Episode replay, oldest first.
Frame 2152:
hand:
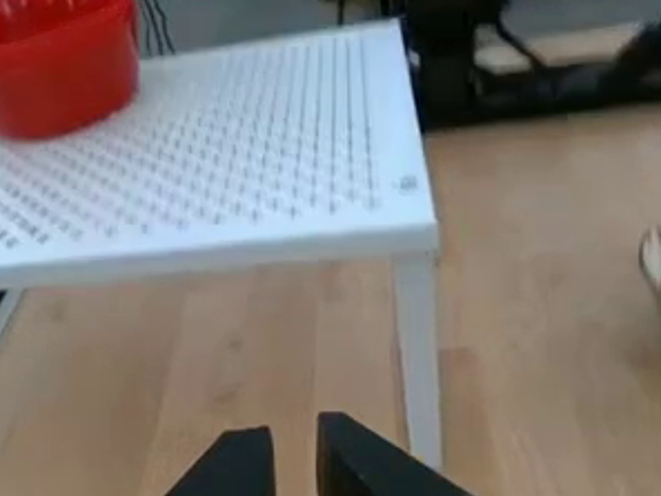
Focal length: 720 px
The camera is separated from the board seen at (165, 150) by 36.7 centimeters.
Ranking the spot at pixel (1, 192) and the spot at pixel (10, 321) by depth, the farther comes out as the spot at pixel (10, 321).
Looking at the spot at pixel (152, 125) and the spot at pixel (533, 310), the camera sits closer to the spot at pixel (152, 125).
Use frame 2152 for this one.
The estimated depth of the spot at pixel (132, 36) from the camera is 41.2 centimeters.
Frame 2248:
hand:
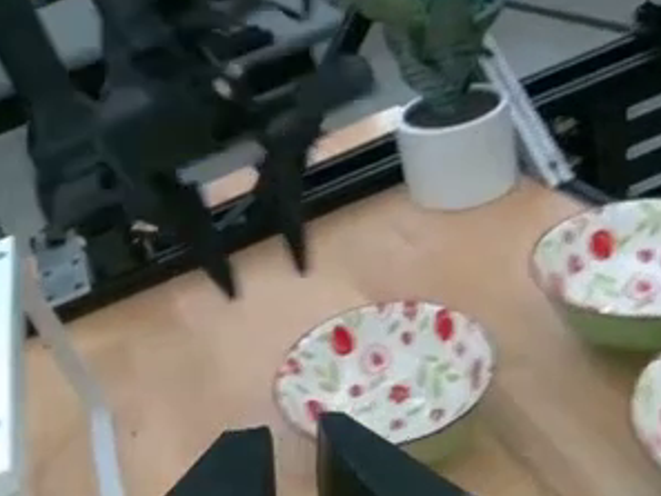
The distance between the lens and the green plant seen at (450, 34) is 58.8 centimeters.
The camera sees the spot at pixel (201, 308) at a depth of 61.0 centimeters.
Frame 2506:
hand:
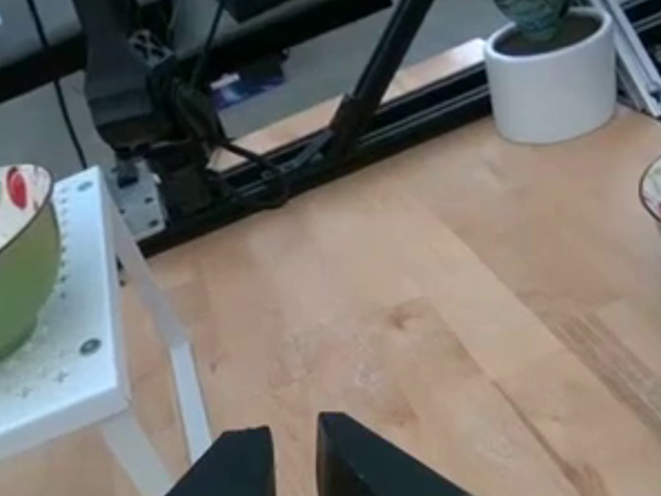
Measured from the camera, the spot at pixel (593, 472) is 36.4 centimeters away.
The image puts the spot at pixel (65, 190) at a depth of 43.6 centimeters.
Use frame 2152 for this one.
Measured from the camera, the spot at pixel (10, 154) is 39.0 centimeters away.
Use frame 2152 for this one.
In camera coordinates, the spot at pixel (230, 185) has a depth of 32.9 centimeters.
